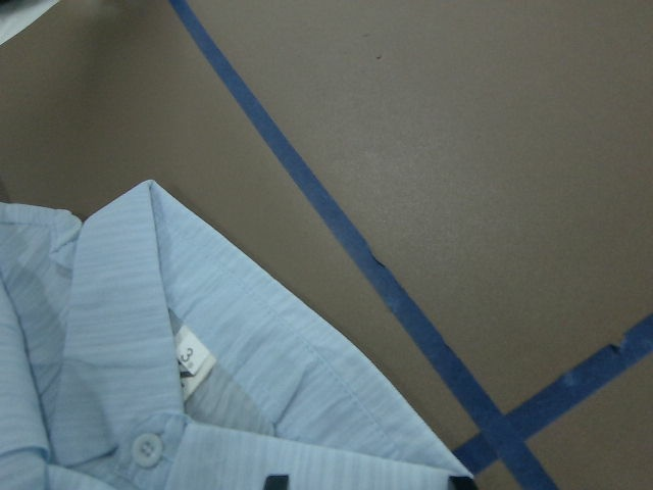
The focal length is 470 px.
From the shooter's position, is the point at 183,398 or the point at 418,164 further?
the point at 418,164

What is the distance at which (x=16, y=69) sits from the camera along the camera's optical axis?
336 mm

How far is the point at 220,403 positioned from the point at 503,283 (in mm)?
122

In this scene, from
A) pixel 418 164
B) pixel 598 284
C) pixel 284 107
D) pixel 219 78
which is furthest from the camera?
pixel 219 78

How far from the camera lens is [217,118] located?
10.61 inches

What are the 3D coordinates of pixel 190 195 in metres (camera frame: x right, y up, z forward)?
(-0.072, 0.025, 0.248)

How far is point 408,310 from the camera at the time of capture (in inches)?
7.57

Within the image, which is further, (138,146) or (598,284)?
(138,146)

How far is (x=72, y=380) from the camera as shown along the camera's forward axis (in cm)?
20.2

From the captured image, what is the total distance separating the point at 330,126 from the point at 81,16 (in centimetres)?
23.6

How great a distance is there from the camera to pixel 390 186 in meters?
0.223

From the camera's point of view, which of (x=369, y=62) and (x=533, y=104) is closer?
(x=533, y=104)

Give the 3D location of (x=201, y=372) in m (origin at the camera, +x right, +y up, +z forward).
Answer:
(-0.052, -0.053, 0.195)

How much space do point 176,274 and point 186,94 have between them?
123mm

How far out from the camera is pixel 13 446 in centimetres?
17.9

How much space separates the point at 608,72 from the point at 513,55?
4.6 centimetres

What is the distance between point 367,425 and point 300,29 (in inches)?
9.18

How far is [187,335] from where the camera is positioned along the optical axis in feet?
0.669

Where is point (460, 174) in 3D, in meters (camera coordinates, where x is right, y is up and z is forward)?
(0.061, 0.032, 0.217)

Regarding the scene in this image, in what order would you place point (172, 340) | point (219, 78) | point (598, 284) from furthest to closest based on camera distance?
point (219, 78)
point (172, 340)
point (598, 284)

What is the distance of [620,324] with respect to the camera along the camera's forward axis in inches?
6.74

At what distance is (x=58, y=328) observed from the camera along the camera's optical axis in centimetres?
22.8

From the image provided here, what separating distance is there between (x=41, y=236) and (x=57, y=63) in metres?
0.146
